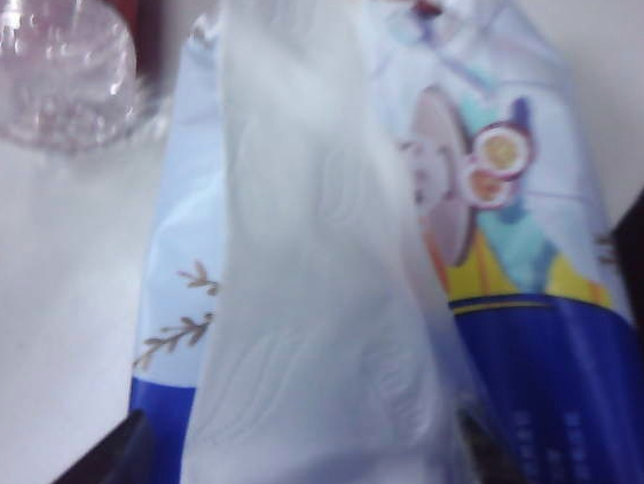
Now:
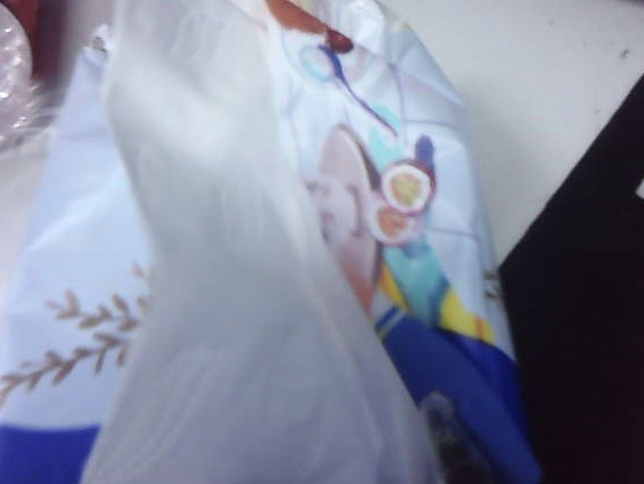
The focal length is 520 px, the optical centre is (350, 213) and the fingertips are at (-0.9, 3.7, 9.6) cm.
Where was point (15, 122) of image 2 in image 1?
[125, 114]
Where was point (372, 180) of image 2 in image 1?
[465, 143]
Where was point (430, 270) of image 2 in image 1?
[532, 234]
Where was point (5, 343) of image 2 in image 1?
[147, 310]
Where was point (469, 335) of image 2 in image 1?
[583, 300]
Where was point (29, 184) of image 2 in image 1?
[142, 170]
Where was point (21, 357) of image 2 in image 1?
[160, 322]
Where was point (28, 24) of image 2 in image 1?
[130, 23]
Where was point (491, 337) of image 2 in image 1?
[607, 302]
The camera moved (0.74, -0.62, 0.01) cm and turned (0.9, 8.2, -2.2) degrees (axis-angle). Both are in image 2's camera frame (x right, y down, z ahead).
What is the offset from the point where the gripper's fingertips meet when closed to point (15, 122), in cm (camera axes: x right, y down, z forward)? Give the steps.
Match in image 1: (125, 114)
Lens distortion: small
Corrected for the turn = (125, 114) rotated by (-0.9, -8.2, 2.2) degrees = (35, 105)
Parallax in x = 35 − 15 = 20 px
Pixels from centre = 35 − 350 = -315 px
Depth = (focal length × move right − pixels from centre × move ahead) ÷ parallax = (520 × 0.74 − (-315) × 0.01) ÷ 20 = (384.8 − (-3.15)) ÷ 20 = 387.95 ÷ 20 = 19.4 cm
Right of the camera = (x − centre x) × depth ÷ focal length = (15 − 350) × 19.4 ÷ 520 = -12.5 cm
Down from the camera = (y − centre y) × depth ÷ focal length = (122 − 213) × 19.4 ÷ 520 = -3.4 cm
From the fingertips = (right, down, depth) − fingertips = (-12.5, -3.4, 19.4) − (-0.9, 3.7, 9.6) = (-11.6, -7.1, 9.8) cm
Between the fingers? no
